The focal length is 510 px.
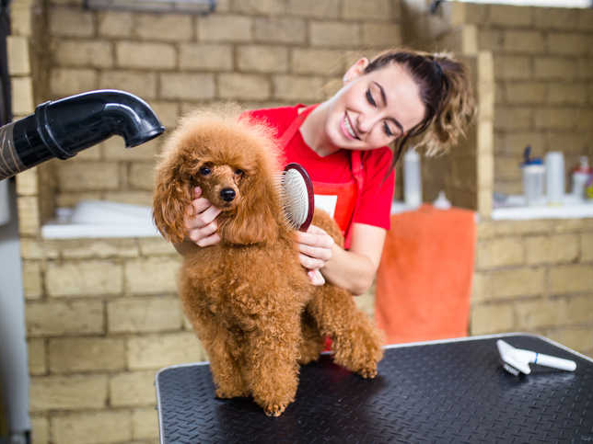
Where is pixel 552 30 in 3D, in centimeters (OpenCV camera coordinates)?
(146, -109, 288)

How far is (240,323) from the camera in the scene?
0.89 meters

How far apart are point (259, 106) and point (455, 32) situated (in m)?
1.06

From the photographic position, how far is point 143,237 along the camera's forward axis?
209 centimetres

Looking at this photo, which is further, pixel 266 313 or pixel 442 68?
pixel 442 68

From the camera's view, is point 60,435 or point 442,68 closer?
point 442,68

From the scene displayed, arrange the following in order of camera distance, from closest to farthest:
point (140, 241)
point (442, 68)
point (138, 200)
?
point (442, 68) → point (140, 241) → point (138, 200)

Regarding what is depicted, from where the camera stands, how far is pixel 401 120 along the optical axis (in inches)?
42.5

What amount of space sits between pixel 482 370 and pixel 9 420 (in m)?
2.36

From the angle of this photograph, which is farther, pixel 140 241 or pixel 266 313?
pixel 140 241

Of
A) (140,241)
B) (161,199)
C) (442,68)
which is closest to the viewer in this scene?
(161,199)

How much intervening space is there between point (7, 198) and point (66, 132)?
6.98 ft

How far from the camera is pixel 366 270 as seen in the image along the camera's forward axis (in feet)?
3.70

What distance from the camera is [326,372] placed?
3.75 feet

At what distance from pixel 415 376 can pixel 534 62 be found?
241 centimetres

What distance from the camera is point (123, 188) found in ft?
8.77

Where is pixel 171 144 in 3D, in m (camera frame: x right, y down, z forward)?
(-0.21, -0.13, 0.87)

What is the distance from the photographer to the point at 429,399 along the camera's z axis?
1026 mm

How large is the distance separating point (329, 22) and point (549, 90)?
132 centimetres

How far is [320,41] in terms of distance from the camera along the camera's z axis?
9.30ft

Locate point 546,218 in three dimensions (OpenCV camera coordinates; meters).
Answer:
(1.16, -0.02, 2.34)

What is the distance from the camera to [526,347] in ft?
4.33

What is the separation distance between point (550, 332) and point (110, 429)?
2.06m
